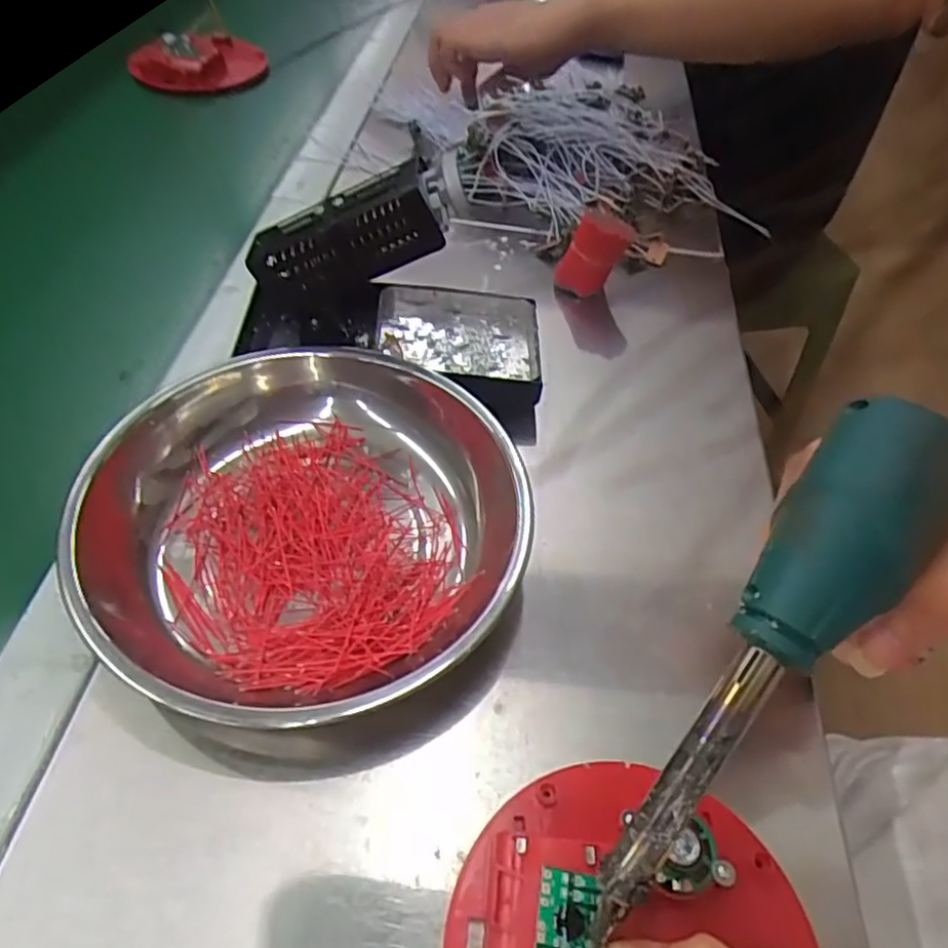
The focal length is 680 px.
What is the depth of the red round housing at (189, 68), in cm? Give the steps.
Endpoints: (126, 63), (269, 63)
True span ≈ 13.1 cm
Span in the image = 269 - 126 = 143 px
Distance = focal length × true span / span in the image = 680 × 13.1 / 143 = 62.3 cm
